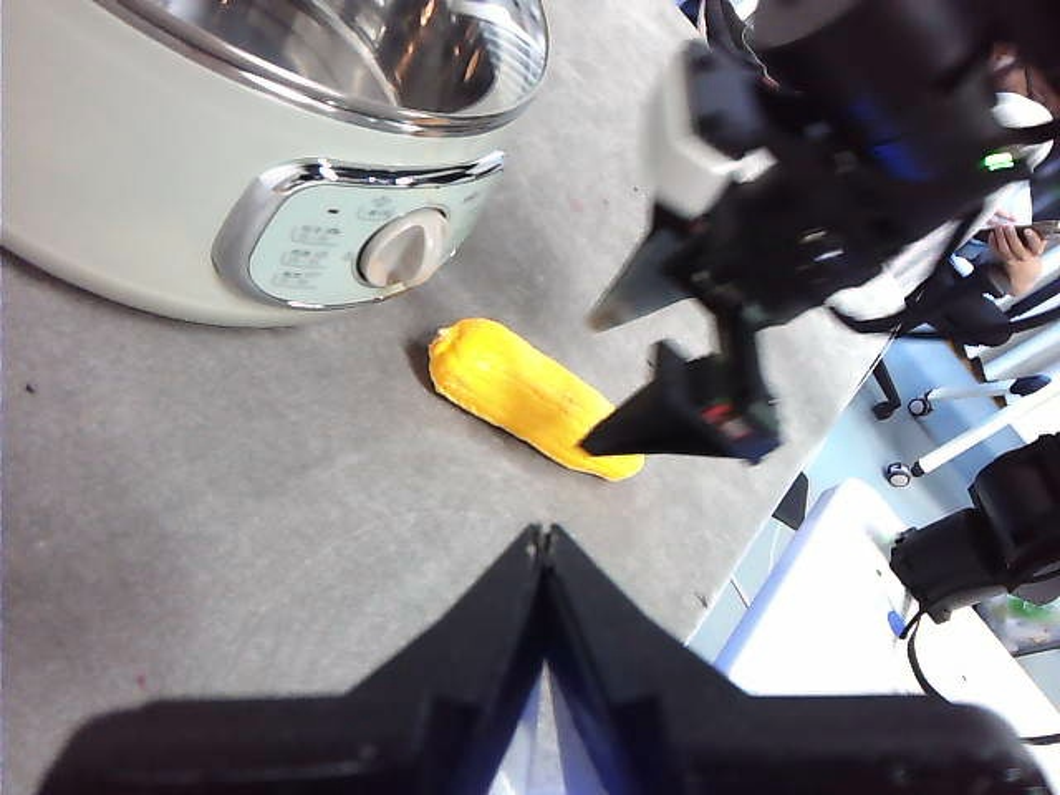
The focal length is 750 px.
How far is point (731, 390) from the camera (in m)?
0.31
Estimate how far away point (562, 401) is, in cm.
38.7
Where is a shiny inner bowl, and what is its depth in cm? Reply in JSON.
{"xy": [373, 40], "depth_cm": 39.0}
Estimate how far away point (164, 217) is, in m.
0.25
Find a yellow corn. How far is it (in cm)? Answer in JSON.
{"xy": [487, 368], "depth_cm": 37.0}
